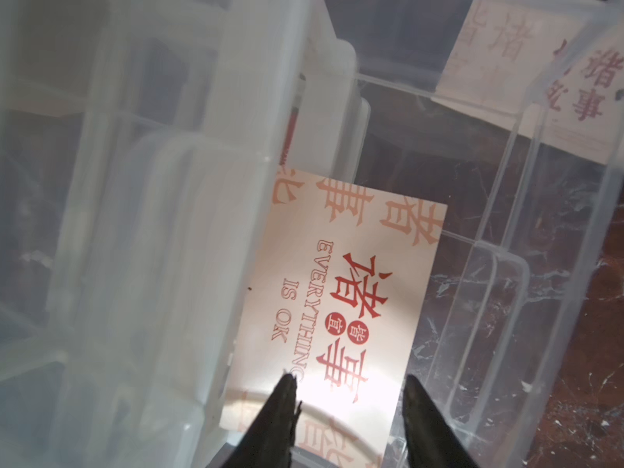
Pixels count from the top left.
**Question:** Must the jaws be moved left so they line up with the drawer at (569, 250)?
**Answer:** No.

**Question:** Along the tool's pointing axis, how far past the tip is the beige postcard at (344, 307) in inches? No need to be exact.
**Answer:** 2 inches.

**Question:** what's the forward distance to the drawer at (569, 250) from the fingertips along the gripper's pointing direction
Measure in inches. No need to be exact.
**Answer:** 4 inches.

